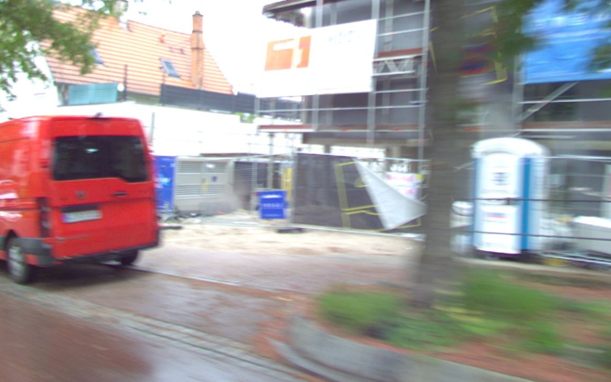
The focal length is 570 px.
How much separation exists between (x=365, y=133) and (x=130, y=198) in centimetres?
1016

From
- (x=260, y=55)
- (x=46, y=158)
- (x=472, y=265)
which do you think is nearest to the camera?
(x=46, y=158)

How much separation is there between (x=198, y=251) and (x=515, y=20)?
8.32m

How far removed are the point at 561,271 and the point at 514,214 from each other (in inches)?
136

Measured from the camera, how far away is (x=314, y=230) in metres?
14.3

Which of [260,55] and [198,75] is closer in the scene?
[260,55]

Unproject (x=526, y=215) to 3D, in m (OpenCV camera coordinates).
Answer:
(4.08, 0.43, 10.62)

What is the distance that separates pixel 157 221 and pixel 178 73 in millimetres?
24061

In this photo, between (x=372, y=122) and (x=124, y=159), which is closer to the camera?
(x=124, y=159)

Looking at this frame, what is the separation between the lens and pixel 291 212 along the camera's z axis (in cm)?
1503

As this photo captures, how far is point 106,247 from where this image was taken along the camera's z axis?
8236 millimetres

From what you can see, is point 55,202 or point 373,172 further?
point 373,172

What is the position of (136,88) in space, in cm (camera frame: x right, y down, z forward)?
(-852, -501, 2800)

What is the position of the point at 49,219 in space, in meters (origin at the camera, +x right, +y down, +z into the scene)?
(-3.57, 0.38, 7.79)

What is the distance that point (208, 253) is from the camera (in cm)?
1121

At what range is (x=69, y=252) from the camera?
7.84 metres

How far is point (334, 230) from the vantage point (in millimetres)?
14084

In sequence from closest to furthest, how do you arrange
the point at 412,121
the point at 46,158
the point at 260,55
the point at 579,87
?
the point at 46,158
the point at 412,121
the point at 260,55
the point at 579,87

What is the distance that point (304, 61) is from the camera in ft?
57.6

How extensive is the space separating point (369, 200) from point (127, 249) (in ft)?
22.3

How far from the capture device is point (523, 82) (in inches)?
522

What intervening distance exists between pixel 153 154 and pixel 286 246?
3883 millimetres

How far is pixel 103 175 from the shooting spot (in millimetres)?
9552
